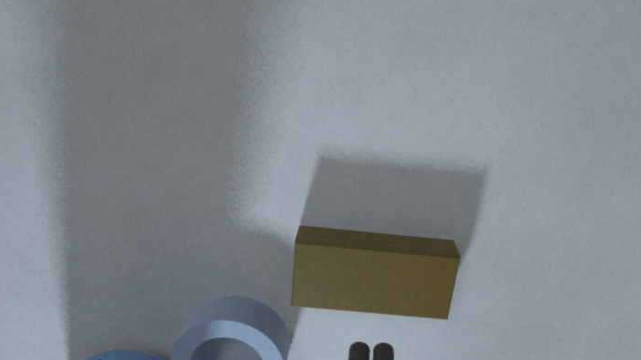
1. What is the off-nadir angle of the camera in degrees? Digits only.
18
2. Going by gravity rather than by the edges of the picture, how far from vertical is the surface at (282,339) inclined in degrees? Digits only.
0
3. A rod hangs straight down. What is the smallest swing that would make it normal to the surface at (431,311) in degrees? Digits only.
0
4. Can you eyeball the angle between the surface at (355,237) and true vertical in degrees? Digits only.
0
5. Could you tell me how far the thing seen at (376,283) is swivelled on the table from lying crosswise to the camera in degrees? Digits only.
4
